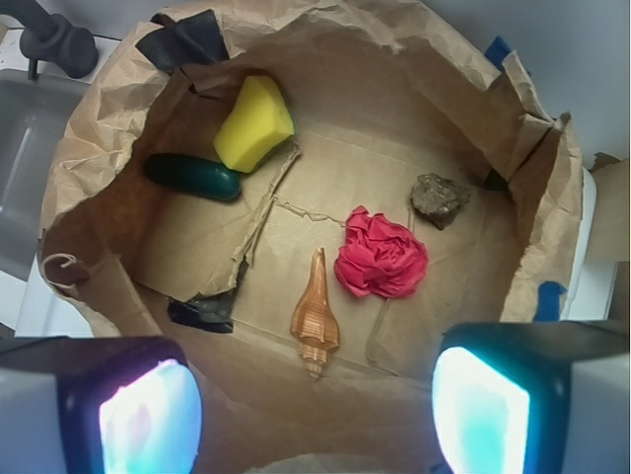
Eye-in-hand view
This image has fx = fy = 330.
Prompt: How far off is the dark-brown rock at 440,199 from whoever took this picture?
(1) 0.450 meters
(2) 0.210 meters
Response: (2) 0.210 meters

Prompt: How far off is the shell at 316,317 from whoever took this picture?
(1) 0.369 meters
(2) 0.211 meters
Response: (2) 0.211 meters

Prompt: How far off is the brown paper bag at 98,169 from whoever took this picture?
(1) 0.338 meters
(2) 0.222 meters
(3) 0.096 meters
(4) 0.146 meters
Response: (4) 0.146 meters

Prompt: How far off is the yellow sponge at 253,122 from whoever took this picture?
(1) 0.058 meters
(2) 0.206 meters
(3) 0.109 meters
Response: (2) 0.206 meters

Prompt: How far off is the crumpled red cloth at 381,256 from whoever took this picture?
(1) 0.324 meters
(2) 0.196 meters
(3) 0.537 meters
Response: (2) 0.196 meters

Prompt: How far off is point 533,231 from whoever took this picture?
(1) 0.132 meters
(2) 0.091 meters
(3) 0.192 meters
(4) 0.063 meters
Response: (1) 0.132 meters

